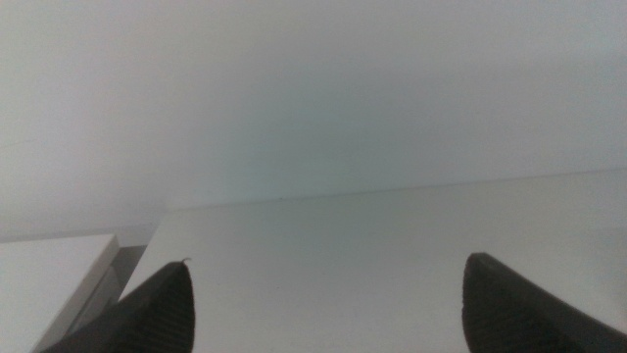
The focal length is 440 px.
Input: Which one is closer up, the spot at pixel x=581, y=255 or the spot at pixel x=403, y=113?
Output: spot at pixel x=581, y=255
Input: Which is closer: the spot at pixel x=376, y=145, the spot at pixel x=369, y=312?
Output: spot at pixel x=369, y=312
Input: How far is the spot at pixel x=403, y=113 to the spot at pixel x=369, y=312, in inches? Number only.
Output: 11.6
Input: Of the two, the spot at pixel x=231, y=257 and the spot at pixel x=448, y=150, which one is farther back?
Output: spot at pixel x=448, y=150
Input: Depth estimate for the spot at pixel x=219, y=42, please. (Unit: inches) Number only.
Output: 22.2
